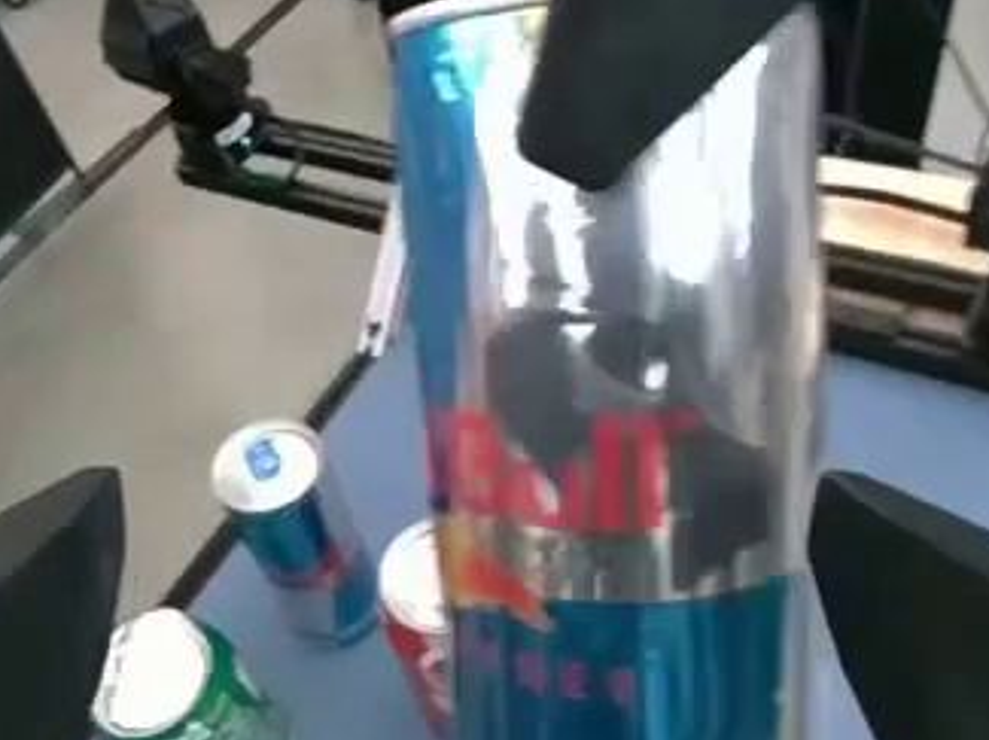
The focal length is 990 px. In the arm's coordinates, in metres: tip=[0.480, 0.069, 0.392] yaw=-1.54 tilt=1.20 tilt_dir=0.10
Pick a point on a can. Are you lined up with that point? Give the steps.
Can: pixel (625, 433)
Where the gripper would land, going straight down: (503, 632)
Offset right in the image ≈ 0.018 m
Offset up in the image ≈ 0.011 m
Image right, in the arm's axes = (cos(yaw), sin(yaw)) = (cos(-1.54), sin(-1.54)) = (0.031, -1.000)
Image up, in the arm's axes = (-sin(yaw), cos(yaw)) = (1.000, 0.031)
Move = offset right · image right + offset up · image up = 0.018 · (0.031, -1.000) + 0.011 · (1.000, 0.031) = (0.012, -0.018) m
Goal = tip + move = (0.480, 0.069) + (0.012, -0.018) = (0.492, 0.051) m
Length of the move = √(0.012² + (-0.018)²) = 0.022 m
Lined up (within 0.02 m)? 0.022 ≥ 0.02, so no
